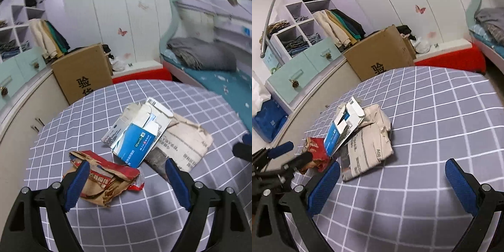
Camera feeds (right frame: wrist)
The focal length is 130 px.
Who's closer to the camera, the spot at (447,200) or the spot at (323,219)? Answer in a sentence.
The spot at (447,200) and the spot at (323,219) differ in depth, and the closer of them is the spot at (447,200).
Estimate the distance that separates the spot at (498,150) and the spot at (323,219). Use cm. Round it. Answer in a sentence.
Measured point to point, the spot at (498,150) and the spot at (323,219) are 26 cm apart.
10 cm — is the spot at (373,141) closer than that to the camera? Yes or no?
No.
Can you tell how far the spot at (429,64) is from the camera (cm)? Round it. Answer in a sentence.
The spot at (429,64) has a depth from the camera of 118 cm.
